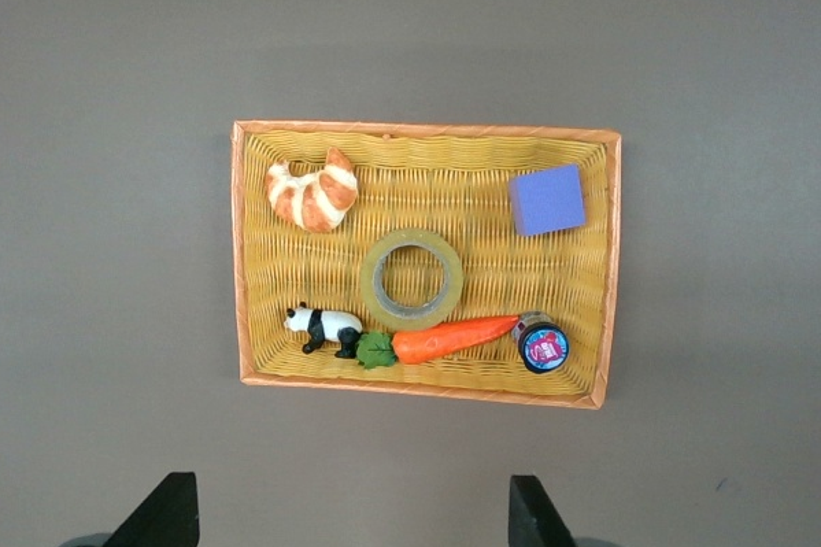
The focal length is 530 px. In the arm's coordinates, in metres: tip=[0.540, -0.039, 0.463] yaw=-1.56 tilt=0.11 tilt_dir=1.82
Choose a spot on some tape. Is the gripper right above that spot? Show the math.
Tape: pixel (399, 317)
Going straight down, the gripper lands at: (417, 318)
Error right in the picture ≈ -0.019 m
Error up in the picture ≈ 0.002 m
Picture right, in the arm's axes = (cos(yaw), sin(yaw)) = (cos(-1.56), sin(-1.56)) = (0.011, -1.000)
Picture up, in the arm's axes = (-sin(yaw), cos(yaw)) = (1.000, 0.011)
Move = error right × picture right + error up × picture up = -0.019 × (0.011, -1.000) + 0.002 × (1.000, 0.011) = (0.002, 0.019) m
Target = tip + move = (0.540, -0.039) + (0.002, 0.019) = (0.542, -0.020) m
Distance to move = √(0.002² + 0.019²) = 0.019 m
Lined up (within 0.02 m)? 0.019 < 0.02, so yes
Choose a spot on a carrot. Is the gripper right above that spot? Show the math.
Carrot: pixel (417, 347)
Going straight down, the gripper lands at: (417, 318)
Error right in the picture ≈ 0.000 m
Error up in the picture ≈ -0.033 m
Picture right, in the arm's axes = (cos(yaw), sin(yaw)) = (cos(-1.56), sin(-1.56)) = (0.011, -1.000)
Picture up, in the arm's axes = (-sin(yaw), cos(yaw)) = (1.000, 0.011)
Move = error right × picture right + error up × picture up = 0.000 × (0.011, -1.000) + (-0.033) × (1.000, 0.011) = (-0.033, 0.000) m
Target = tip + move = (0.540, -0.039) + (-0.033, 0.000) = (0.507, -0.039) m
Distance to move = √((-0.033)² + 0.000²) = 0.033 m
Lined up (within 0.02 m)? 0.033 ≥ 0.02, so no
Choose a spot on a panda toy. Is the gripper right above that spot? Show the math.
Panda toy: pixel (325, 326)
Going straight down, the gripper lands at: (417, 318)
Error right in the picture ≈ -0.104 m
Error up in the picture ≈ -0.010 m
Picture right, in the arm's axes = (cos(yaw), sin(yaw)) = (cos(-1.56), sin(-1.56)) = (0.011, -1.000)
Picture up, in the arm's axes = (-sin(yaw), cos(yaw)) = (1.000, 0.011)
Move = error right × picture right + error up × picture up = -0.104 × (0.011, -1.000) + (-0.010) × (1.000, 0.011) = (-0.011, 0.104) m
Target = tip + move = (0.540, -0.039) + (-0.011, 0.104) = (0.529, 0.065) m
Distance to move = √((-0.011)² + 0.104²) = 0.105 m
Lined up (within 0.02 m)? 0.105 ≥ 0.02, so no
